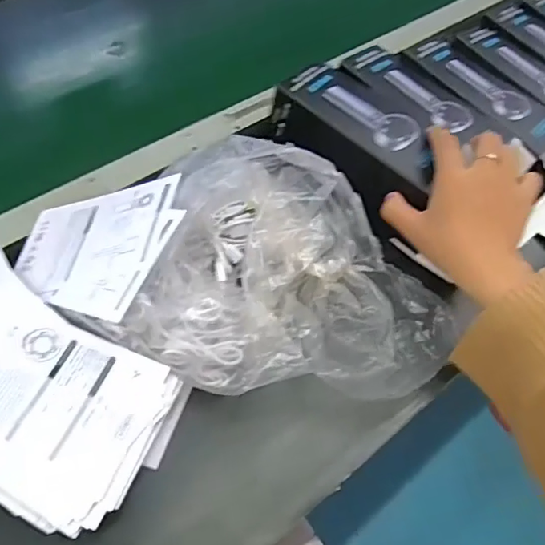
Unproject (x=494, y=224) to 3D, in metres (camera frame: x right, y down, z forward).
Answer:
(0.162, -0.035, 0.400)

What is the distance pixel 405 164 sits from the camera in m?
0.461

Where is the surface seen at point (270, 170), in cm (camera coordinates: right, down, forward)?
(-0.2, -8.1, 43.3)

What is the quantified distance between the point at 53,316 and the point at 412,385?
262 millimetres

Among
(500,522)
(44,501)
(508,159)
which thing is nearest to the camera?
(44,501)

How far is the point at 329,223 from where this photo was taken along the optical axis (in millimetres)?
434

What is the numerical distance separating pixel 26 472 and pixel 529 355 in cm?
32.0

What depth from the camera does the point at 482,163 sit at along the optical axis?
0.422 metres

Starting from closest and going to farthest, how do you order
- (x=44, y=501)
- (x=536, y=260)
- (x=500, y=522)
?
(x=44, y=501)
(x=536, y=260)
(x=500, y=522)

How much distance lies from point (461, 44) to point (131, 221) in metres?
0.382

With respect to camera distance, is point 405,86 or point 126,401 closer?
point 126,401

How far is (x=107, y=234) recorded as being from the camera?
399 millimetres

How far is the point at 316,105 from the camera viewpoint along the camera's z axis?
0.484 meters

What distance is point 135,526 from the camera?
1.165 ft

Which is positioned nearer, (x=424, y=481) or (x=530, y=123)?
(x=530, y=123)

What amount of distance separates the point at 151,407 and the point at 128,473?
4.1cm

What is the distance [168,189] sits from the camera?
1.305ft

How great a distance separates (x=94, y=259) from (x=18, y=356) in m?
0.084

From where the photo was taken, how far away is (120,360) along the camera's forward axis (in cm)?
35.6

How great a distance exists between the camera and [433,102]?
50.5 centimetres

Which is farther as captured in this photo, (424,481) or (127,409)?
(424,481)

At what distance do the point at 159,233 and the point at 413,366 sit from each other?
0.212m

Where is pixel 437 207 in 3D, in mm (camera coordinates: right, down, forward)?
(126, -49, 420)
